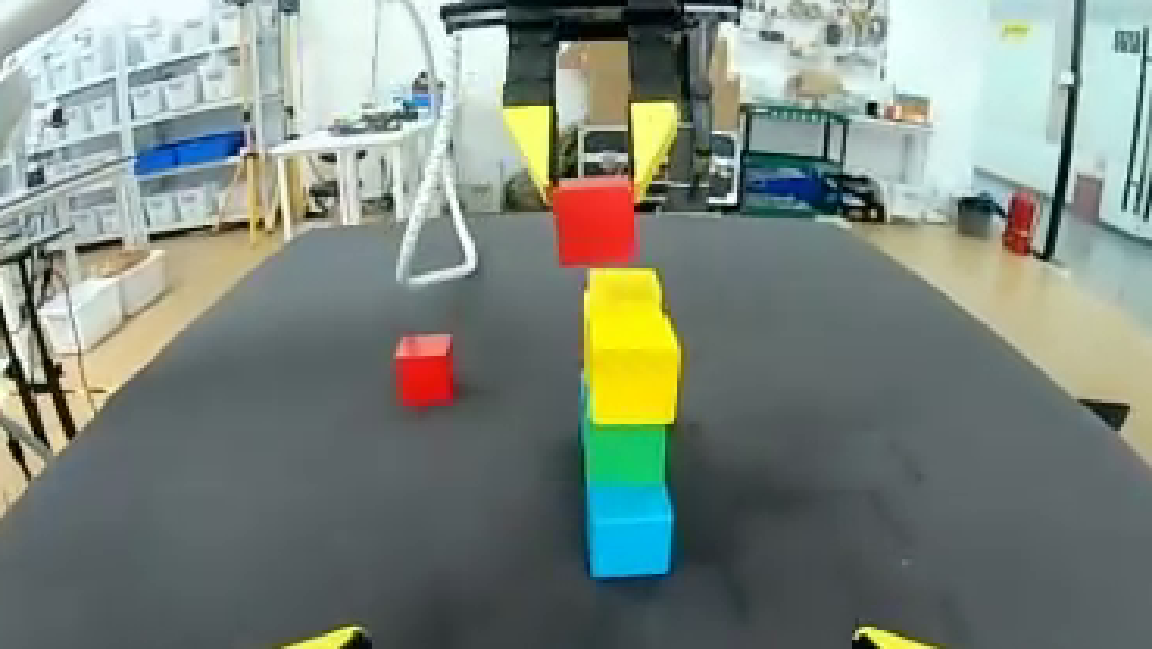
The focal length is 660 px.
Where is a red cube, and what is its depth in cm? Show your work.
Pixel: (591, 210)
Opposite edges: (594, 179), (594, 266)
Apparent size = 266 - 179 = 87 px
Real size ≈ 3.4 cm
Depth = focal length × real size / apparent size = 660 × 3.4 / 87 = 25.8 cm
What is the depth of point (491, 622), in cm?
22.5
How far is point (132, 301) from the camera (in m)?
2.485
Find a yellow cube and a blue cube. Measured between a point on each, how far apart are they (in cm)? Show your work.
Yellow cube: at (632, 338), depth ≈ 22.6 cm
Blue cube: at (632, 525), depth ≈ 23.7 cm
Offset across the image ≈ 6.7 cm
Depth offset = 23.7 - 22.6 = 1.1 cm
Total distance = √(offset across the image² + depth offset²) = √(6.7² + 1.1²) = 6.8 cm
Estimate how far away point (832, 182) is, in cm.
422.5
